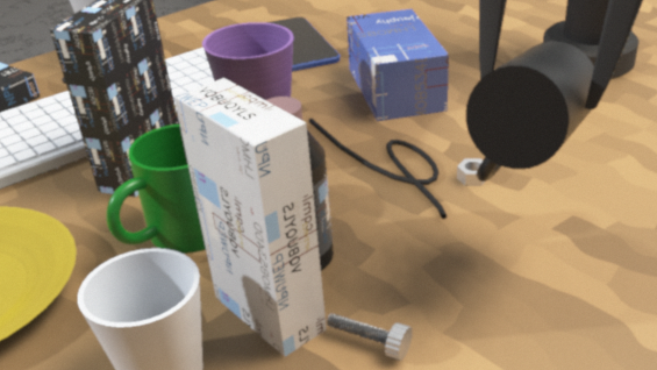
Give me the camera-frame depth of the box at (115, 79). about 657 millimeters
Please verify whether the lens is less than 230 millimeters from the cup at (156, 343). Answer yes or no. no
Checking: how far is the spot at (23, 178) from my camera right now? about 742 millimeters
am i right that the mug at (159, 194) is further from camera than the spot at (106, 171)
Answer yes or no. no
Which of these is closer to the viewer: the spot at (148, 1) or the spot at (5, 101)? the spot at (148, 1)
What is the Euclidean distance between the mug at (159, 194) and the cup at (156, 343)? about 167 millimeters
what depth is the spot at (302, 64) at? about 910 millimeters
